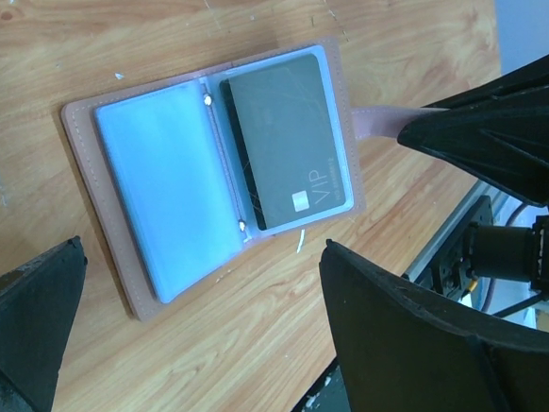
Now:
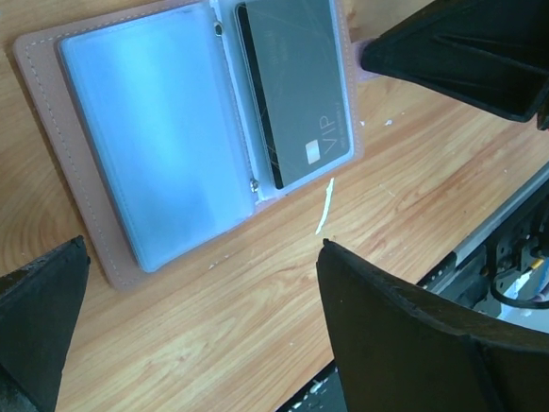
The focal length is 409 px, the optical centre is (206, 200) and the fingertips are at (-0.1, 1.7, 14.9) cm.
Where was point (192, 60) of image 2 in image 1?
[191, 122]
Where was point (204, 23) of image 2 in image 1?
[196, 95]
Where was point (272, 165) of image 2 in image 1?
[255, 210]
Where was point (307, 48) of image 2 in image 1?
[295, 113]
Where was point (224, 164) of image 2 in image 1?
[220, 206]
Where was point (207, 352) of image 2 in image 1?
[218, 362]
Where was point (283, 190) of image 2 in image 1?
[267, 231]
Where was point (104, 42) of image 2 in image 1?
[126, 111]
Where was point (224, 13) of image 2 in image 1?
[213, 88]
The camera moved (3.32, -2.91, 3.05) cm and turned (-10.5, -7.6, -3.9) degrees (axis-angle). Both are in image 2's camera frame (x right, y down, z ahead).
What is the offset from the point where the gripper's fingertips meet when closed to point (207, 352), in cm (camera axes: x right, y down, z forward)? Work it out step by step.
In image 1: (218, 362)
Lens distortion: small
Corrected for the turn = (218, 362) rotated by (10.5, 7.6, 3.9) degrees = (263, 284)
Shift in y = 284 - 352 = -68 px
Pixels from centre = 284 - 200 = 84 px
Depth = (focal length × move down - pixels from centre × move ahead) / shift = (409 × (-2.91) - 84 × 3.05) / (-68) = (-1190.19 - 256.2) / (-68) = -1446.39 / (-68) = 21.3 cm
Right of the camera = (x - centre x) × depth / focal length = (207 - 206) × 21.3 / 409 = 0.1 cm
Down from the camera = (y - centre y) × depth / focal length = (352 - 200) × 21.3 / 409 = 7.9 cm
From the fingertips = (right, down, depth) - fingertips = (0.1, 7.9, 21.3) - (-0.1, 1.7, 14.9) = (0.2, 6.2, 6.4) cm
Between the fingers? no
